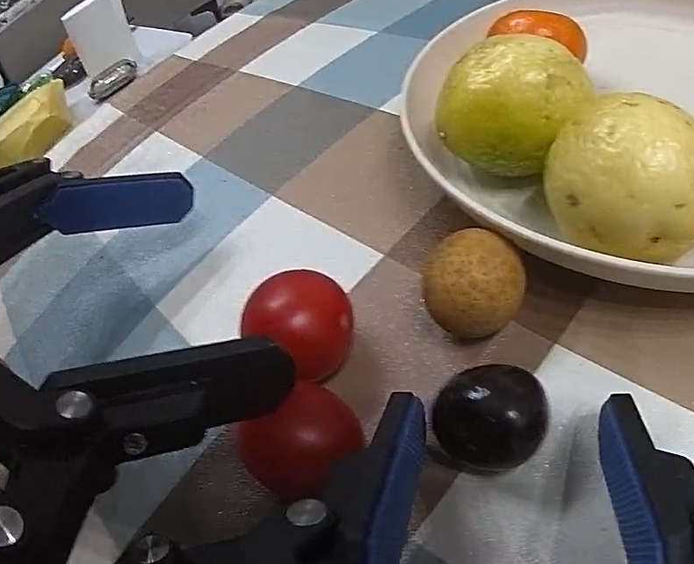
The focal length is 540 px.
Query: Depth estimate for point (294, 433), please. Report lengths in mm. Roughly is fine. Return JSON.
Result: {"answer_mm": 118}
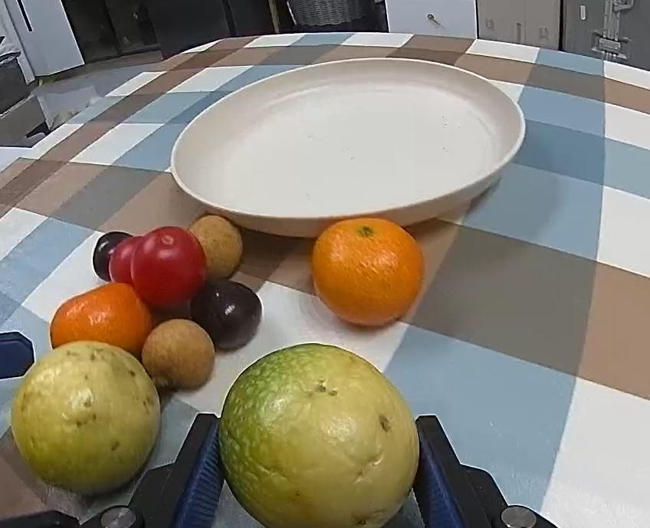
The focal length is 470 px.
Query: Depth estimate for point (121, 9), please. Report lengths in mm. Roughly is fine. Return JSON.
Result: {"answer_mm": 2030}
